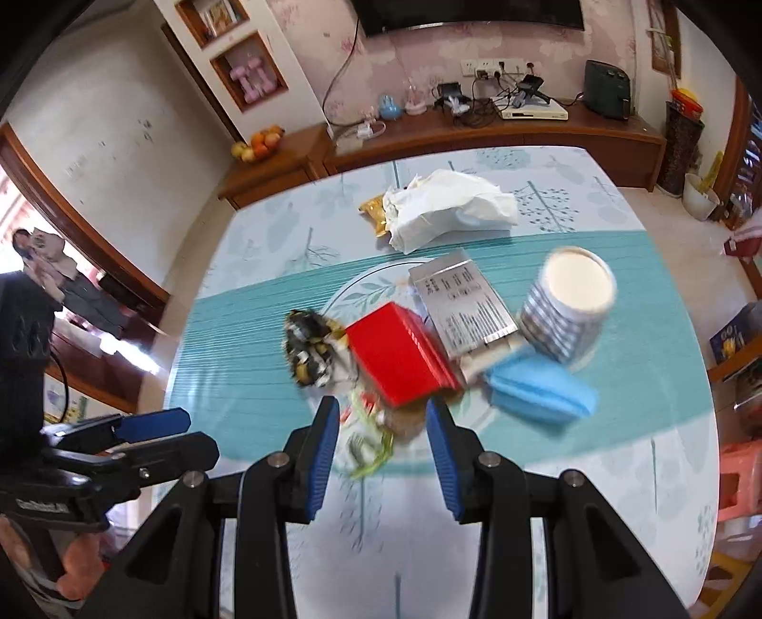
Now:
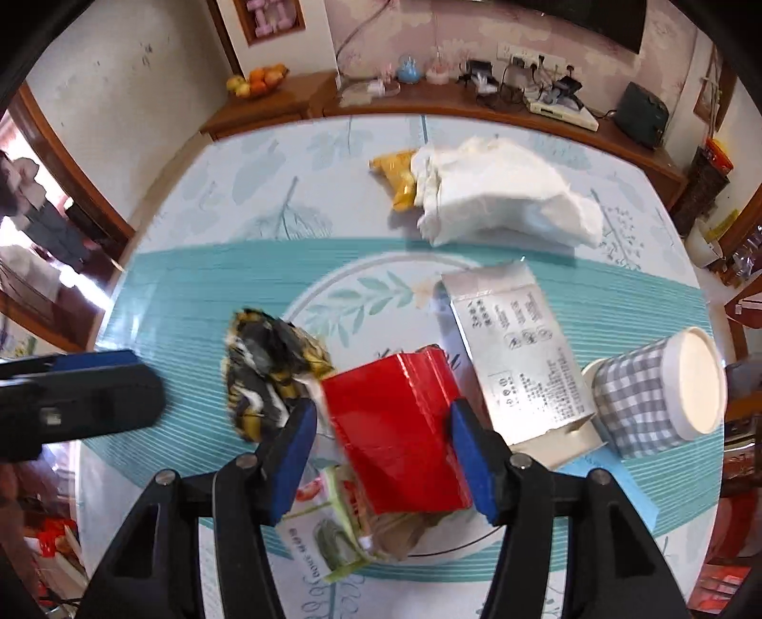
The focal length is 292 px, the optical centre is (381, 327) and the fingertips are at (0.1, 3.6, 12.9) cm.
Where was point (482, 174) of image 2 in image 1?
[423, 200]
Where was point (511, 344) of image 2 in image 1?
[453, 298]
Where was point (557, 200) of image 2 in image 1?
[475, 201]
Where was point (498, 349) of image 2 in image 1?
[444, 303]
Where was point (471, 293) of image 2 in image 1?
[427, 276]
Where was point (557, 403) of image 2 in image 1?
[486, 325]
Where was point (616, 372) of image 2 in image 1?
[528, 299]
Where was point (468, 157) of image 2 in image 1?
[413, 192]
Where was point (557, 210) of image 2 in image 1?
[477, 208]
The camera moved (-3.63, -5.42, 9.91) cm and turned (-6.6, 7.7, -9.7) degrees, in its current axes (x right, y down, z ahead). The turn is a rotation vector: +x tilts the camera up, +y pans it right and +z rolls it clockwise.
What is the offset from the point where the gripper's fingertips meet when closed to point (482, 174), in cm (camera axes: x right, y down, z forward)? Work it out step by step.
Match in image 1: (423, 200)
Lens distortion: too large to triangulate
Estimated depth ≈ 16.0 cm
Right of the camera ≈ 6.4 cm
Down from the camera ≈ -9.8 cm
From the fingertips = (right, down, depth) − fingertips = (6.4, -9.8, 16.0) − (0.1, 3.6, 12.9) = (6.3, -13.4, 3.1) cm
Between the fingers? no
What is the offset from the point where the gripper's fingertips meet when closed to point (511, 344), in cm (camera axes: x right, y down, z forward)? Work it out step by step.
Match in image 1: (453, 298)
Lens distortion: too large to triangulate
Estimated depth ≈ 14.5 cm
Right of the camera ≈ 6.9 cm
Down from the camera ≈ 0.9 cm
From the fingertips = (right, down, depth) − fingertips = (6.9, 0.9, 14.5) − (0.1, 3.6, 12.9) = (6.8, -2.7, 1.6) cm
Between the fingers? no
